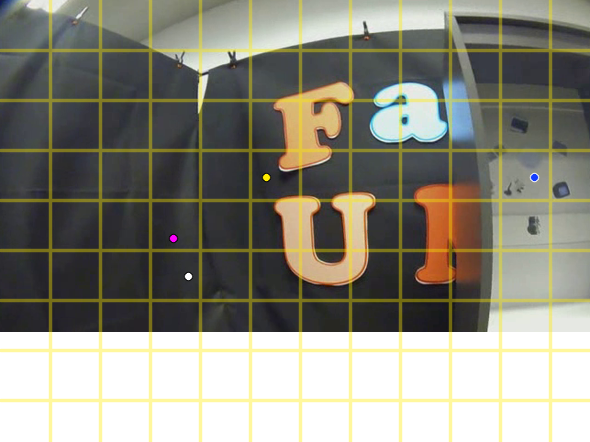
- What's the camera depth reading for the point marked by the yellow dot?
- 1019 millimetres
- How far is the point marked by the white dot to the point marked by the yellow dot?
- 472 millimetres
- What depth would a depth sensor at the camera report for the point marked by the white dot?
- 896 millimetres
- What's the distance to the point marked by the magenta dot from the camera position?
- 897 millimetres
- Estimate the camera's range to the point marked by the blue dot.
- 510 millimetres
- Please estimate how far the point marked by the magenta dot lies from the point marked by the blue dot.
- 1056 millimetres
